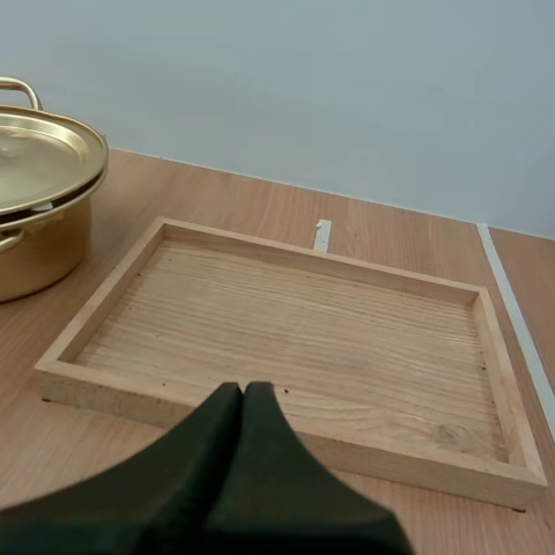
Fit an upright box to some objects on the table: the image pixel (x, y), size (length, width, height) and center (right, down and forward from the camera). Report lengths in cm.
wooden tray: [383, 372], [25.5, 15.7, 2.4], [1.7, 3.9, 28.5] cm

